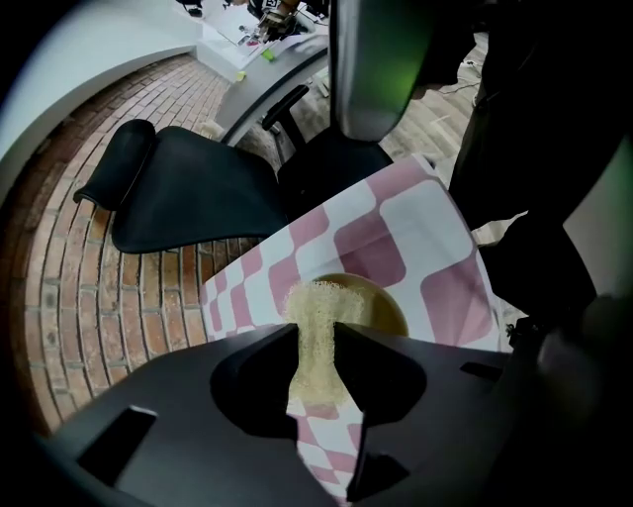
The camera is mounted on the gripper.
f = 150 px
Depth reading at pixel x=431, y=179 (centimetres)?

13.8

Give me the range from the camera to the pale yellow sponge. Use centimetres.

10.7

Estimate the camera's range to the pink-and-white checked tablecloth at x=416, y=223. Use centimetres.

14.6

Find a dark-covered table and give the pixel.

not in the image

